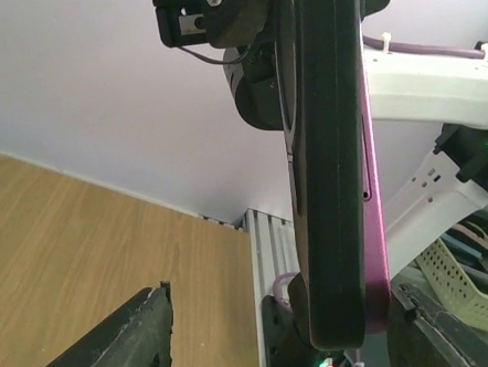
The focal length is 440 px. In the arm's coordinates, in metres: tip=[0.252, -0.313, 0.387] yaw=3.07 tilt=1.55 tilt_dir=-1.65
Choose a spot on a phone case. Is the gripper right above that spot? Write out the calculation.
Phone case: pixel (319, 163)
Spot straight below the gripper: (276, 311)
Offset right in the picture ≈ -0.005 m (as if seen from straight overhead; perspective puts the point's pixel right of the landing spot)
Offset up in the picture ≈ 0.010 m
Picture right, in the arm's axes = (cos(yaw), sin(yaw)) = (cos(3.07), sin(3.07)) = (-0.997, 0.072)
Picture up, in the arm's axes = (-sin(yaw), cos(yaw)) = (-0.072, -0.997)
Move = offset right × picture right + offset up × picture up = -0.005 × (-0.997, 0.072) + 0.010 × (-0.072, -0.997) = (0.004, -0.010) m
Target = tip + move = (0.252, -0.313) + (0.004, -0.010) = (0.256, -0.323) m
Length of the move = √(0.004² + (-0.010)²) = 0.011 m
Lined up (within 0.02 m)? 0.011 < 0.02, so yes
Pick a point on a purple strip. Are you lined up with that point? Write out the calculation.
Purple strip: pixel (374, 218)
Spot straight below the gripper: (276, 311)
Offset right in the picture ≈ 0.011 m
Offset up in the picture ≈ 0.007 m
Picture right, in the arm's axes = (cos(yaw), sin(yaw)) = (cos(3.07), sin(3.07)) = (-0.997, 0.072)
Picture up, in the arm's axes = (-sin(yaw), cos(yaw)) = (-0.072, -0.997)
Move = offset right × picture right + offset up × picture up = 0.011 × (-0.997, 0.072) + 0.007 × (-0.072, -0.997) = (-0.011, -0.006) m
Target = tip + move = (0.252, -0.313) + (-0.011, -0.006) = (0.241, -0.319) m
Length of the move = √((-0.011)² + (-0.006)²) = 0.013 m
Lined up (within 0.02 m)? 0.013 < 0.02, so yes
